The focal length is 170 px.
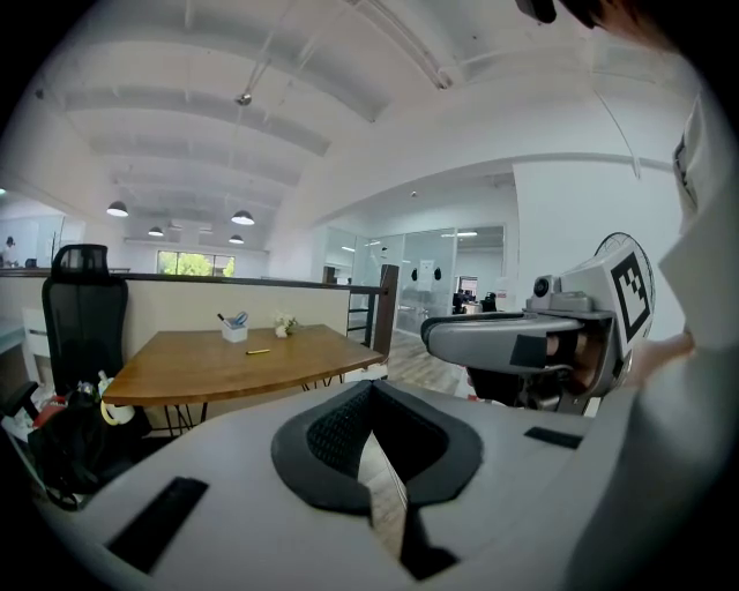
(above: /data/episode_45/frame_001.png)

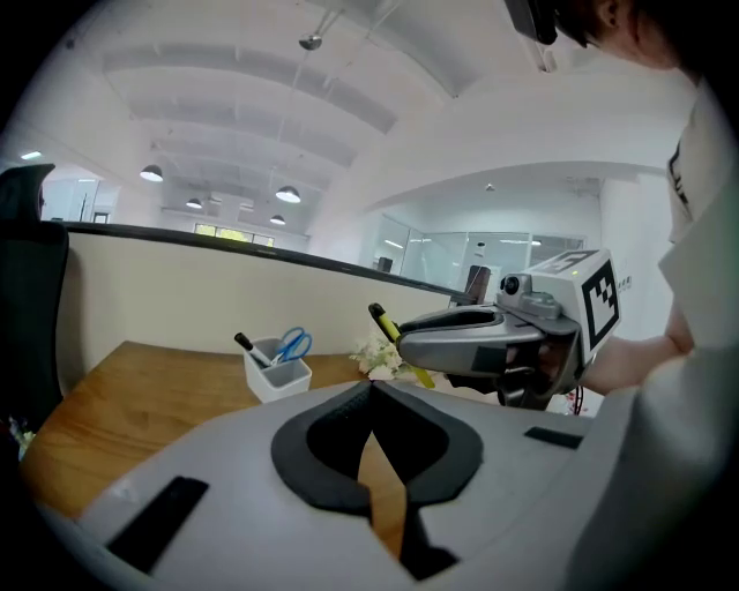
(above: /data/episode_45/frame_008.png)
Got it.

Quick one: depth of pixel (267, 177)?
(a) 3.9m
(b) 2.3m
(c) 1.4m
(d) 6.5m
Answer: (a)
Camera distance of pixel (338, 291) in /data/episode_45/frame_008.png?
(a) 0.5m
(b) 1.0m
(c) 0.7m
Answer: (a)
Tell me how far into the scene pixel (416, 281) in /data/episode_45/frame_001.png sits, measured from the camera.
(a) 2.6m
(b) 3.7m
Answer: (b)
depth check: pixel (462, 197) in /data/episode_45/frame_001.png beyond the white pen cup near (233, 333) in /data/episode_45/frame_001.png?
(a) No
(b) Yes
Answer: (b)
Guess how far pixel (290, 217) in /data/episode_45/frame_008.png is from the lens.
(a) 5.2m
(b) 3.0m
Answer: (a)
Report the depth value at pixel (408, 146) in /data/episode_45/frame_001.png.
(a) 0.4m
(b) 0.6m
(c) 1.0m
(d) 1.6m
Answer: (d)
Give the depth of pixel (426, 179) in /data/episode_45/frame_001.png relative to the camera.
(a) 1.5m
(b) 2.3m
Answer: (a)
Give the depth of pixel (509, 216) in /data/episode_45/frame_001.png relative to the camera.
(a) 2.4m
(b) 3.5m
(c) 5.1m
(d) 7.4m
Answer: (a)
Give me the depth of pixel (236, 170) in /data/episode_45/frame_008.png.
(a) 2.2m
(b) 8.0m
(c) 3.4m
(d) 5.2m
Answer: (c)
